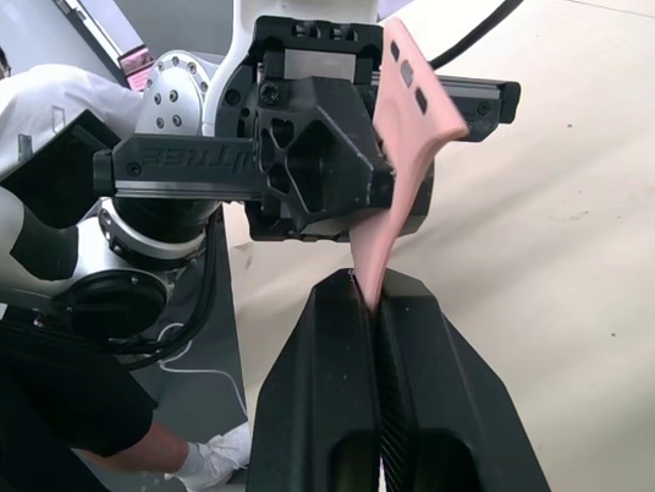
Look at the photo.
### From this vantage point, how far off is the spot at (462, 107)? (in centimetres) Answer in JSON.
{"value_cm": 14.9}

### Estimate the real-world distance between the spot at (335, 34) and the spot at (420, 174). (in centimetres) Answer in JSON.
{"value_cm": 9.3}

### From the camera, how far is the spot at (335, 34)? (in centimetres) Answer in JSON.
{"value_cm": 14.5}

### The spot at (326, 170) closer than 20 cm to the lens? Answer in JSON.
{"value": true}

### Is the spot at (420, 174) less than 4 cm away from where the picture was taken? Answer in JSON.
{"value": false}

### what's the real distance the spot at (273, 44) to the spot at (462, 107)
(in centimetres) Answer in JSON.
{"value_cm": 6.1}

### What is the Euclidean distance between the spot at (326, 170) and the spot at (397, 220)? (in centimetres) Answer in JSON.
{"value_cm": 2.7}

